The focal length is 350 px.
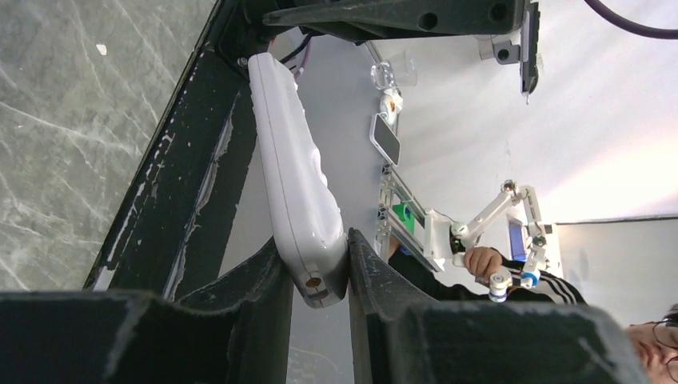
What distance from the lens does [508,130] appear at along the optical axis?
1280mm

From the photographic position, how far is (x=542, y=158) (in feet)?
4.745

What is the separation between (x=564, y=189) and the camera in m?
1.677

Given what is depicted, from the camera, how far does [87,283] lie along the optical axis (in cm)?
28.5

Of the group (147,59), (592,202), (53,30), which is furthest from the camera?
(592,202)

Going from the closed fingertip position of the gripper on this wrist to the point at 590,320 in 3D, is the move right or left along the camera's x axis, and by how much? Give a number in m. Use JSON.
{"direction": "right", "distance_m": 0.030}

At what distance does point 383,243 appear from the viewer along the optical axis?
79.9 centimetres

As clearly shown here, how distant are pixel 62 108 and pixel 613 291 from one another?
2545mm

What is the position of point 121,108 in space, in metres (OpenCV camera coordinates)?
(-0.205, -0.081, 0.323)

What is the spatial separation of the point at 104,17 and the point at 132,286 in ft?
0.824

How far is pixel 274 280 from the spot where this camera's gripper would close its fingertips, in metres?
0.060

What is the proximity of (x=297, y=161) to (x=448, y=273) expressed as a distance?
1.073 metres

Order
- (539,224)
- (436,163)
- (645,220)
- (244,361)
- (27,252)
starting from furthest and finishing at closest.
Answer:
(645,220) > (436,163) > (539,224) > (27,252) > (244,361)

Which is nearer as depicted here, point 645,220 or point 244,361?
point 244,361

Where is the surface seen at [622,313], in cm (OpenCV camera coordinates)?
(159.0, 66.5, 190.7)

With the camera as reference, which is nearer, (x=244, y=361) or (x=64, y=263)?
(x=244, y=361)

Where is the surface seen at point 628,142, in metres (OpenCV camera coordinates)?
(1.108, -0.196, 1.303)

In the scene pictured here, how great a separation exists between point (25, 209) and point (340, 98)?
1.799ft

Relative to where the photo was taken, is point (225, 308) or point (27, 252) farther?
point (27, 252)

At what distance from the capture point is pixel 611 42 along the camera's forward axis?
925 mm

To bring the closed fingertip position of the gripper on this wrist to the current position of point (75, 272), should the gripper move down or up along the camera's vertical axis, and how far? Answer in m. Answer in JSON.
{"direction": "down", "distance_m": 0.046}

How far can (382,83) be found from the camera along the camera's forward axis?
85.6cm

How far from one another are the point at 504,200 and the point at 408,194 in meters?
0.280

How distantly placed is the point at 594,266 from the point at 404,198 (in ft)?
5.937

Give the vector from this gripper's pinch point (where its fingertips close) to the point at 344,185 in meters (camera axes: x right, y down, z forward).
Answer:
(0.018, -0.035, 0.520)

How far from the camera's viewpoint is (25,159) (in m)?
0.258

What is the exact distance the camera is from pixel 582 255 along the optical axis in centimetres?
209.2
